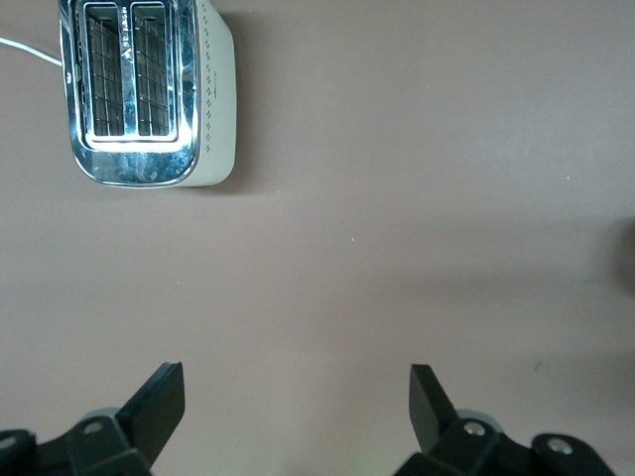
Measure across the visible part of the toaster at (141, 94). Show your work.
True size ~ 20.8 cm
Endpoints: (65, 94), (235, 94)
Size in the image = 235 - 65 = 170 px
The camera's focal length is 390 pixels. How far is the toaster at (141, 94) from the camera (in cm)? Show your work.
Distance = focal length * true size / size in the image = 390 * 20.8 / 170 = 47.7 cm
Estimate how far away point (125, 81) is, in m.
0.438
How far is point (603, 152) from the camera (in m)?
0.575
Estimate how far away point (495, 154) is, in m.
0.583
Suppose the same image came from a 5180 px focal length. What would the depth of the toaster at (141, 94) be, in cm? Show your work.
Distance = focal length * true size / size in the image = 5180 * 20.8 / 170 = 633.8 cm
